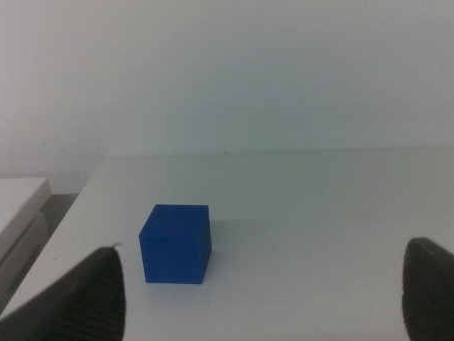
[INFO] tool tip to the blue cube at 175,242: 27.7 cm
